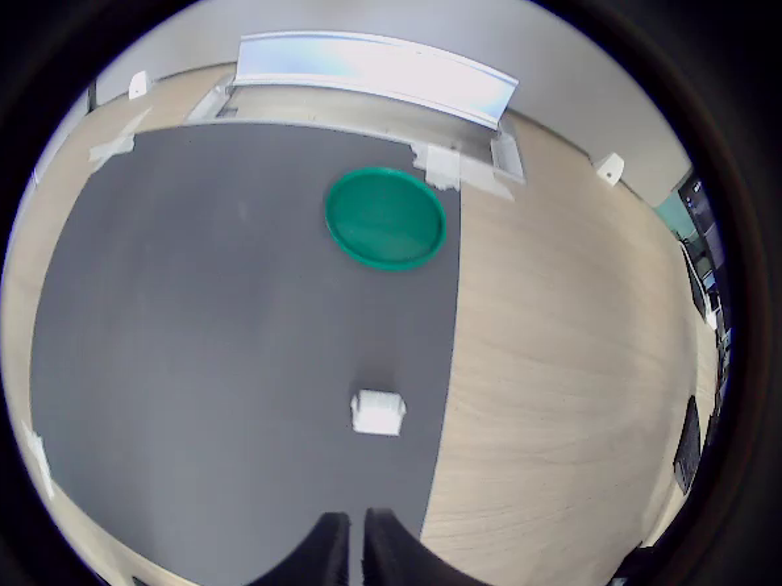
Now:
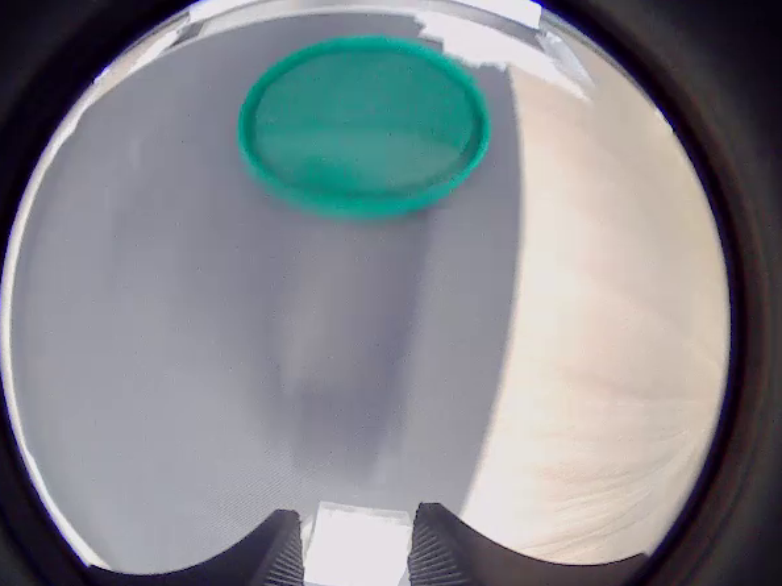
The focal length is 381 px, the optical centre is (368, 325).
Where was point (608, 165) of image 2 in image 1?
[514, 243]
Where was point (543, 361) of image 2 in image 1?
[466, 340]
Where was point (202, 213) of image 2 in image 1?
[304, 256]
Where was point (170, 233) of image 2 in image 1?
[283, 263]
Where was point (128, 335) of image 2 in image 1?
[248, 313]
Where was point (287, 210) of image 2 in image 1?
[350, 263]
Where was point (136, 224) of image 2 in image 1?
[255, 252]
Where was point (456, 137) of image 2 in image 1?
[427, 235]
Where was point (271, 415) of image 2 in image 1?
[339, 357]
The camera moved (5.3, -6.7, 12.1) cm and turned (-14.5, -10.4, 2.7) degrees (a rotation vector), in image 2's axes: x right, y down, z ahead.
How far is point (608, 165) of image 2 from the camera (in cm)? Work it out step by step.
Match in image 1: (514, 243)
Lens distortion: too large to triangulate
Depth by eye ~ 10.9 cm
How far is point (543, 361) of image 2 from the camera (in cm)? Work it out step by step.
Match in image 1: (466, 340)
Lens distortion: too large to triangulate
Depth by eye ~ 10.9 cm
